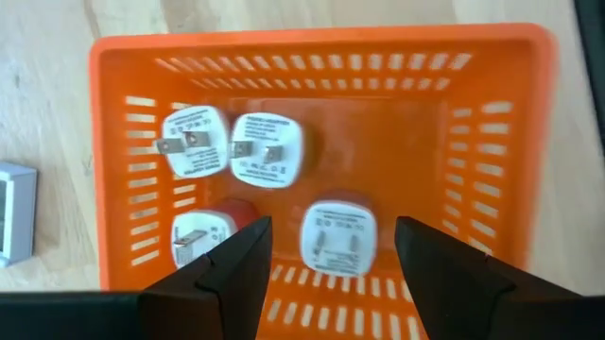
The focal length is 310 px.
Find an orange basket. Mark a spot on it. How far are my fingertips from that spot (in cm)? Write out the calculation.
Where the fingertips would meet: at (333, 226), depth ≈ 11.0 cm
Orange basket: at (492, 142), depth ≈ 10.2 cm
Ahead = object depth − fingertip depth = 10.2 − 11.0 = -0.8 cm
Right of the fingertips ≈ 5.3 cm
Down from the fingertips ≈ -2.9 cm
Distance = √(ahead² + right² + down²) = √((-0.8)² + 5.3² + (-2.9)²) = 6.1 cm
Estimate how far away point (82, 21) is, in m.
0.169
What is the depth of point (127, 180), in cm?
12.0
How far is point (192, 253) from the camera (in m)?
0.127
